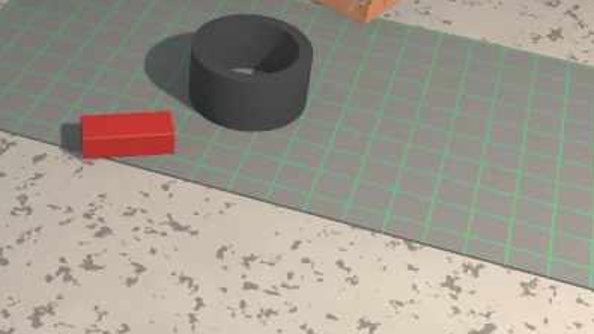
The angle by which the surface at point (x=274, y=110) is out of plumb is 0°.
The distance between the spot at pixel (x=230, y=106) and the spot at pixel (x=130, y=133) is 8.4 cm.
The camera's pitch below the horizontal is 40°.
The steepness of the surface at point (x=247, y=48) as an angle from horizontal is 90°.
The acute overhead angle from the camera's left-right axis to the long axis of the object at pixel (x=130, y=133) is 13°.
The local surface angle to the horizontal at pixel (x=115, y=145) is 89°.
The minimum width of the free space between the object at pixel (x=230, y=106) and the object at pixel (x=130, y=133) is 3.3 cm.
